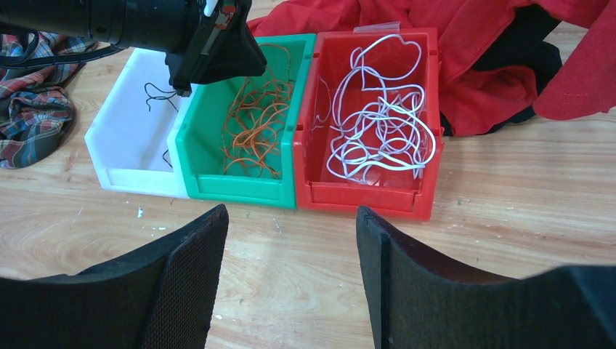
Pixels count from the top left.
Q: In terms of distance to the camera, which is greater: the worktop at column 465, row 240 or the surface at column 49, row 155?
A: the surface at column 49, row 155
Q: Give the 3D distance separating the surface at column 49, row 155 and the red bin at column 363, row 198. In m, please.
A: around 0.48 meters
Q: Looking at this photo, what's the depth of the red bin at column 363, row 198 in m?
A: around 0.28 meters
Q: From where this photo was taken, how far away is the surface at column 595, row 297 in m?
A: around 0.03 meters
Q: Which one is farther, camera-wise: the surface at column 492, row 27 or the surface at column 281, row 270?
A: the surface at column 281, row 270
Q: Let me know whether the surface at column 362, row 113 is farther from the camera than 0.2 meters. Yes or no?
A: yes
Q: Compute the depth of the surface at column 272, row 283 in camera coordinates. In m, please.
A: around 0.30 meters
